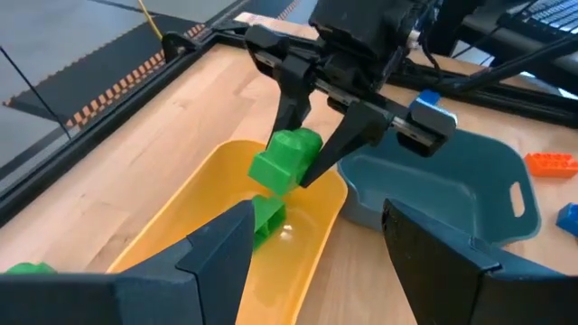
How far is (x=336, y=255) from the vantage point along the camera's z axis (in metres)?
0.325

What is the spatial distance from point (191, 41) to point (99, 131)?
0.261 meters

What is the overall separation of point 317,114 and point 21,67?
8.041ft

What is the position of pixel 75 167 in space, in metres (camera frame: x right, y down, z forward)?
(-0.282, 0.003, 0.377)

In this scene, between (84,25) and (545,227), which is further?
(84,25)

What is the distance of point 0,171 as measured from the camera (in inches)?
55.08

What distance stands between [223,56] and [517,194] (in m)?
0.542

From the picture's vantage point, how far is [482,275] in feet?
0.186

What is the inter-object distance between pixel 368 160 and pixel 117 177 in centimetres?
33.6

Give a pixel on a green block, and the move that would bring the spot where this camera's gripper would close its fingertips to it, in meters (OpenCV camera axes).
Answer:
[284, 161], offset (-0.015, -0.022, 0.108)

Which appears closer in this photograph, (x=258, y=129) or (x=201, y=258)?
(x=201, y=258)

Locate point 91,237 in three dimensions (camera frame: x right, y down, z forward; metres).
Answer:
(-0.219, 0.080, 0.317)

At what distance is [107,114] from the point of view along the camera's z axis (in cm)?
42.5

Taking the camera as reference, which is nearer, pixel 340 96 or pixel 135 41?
pixel 340 96

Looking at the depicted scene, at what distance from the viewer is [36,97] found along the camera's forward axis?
1.775m

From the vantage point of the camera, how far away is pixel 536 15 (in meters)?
0.614

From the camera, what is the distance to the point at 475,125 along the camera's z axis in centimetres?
50.6

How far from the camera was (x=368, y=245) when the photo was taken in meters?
0.336
